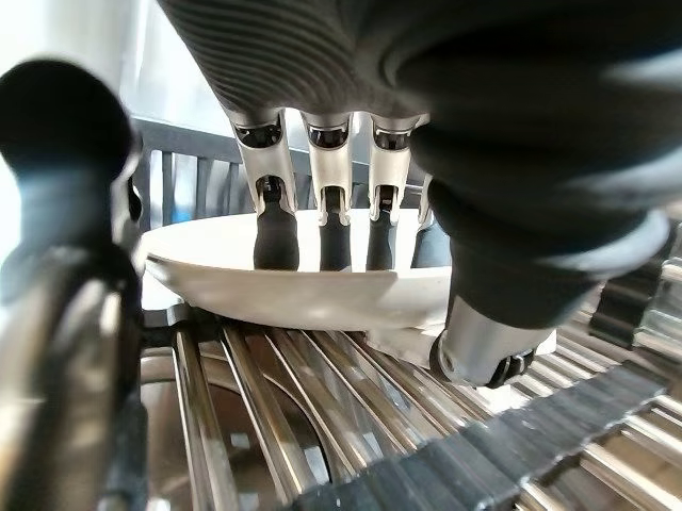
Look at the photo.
[request] Is it the case that point x=645, y=228 lies farther from the camera than point x=117, y=423? Return a boolean.
[reply] False
[request] the camera and point x=282, y=130 more than 6.7 centimetres apart? Return a boolean.
[reply] True
[request] Of point x=319, y=283 and point x=30, y=373, which is a longer way from the camera?
[reply] Point x=319, y=283
[request] Is point x=137, y=449 at less than 17 centimetres from the camera? Return a boolean.
[reply] True
[request] Please compute the straight-line distance between point x=117, y=423 and point x=137, y=449. Round it. Don't use digits.
[reply] One centimetre
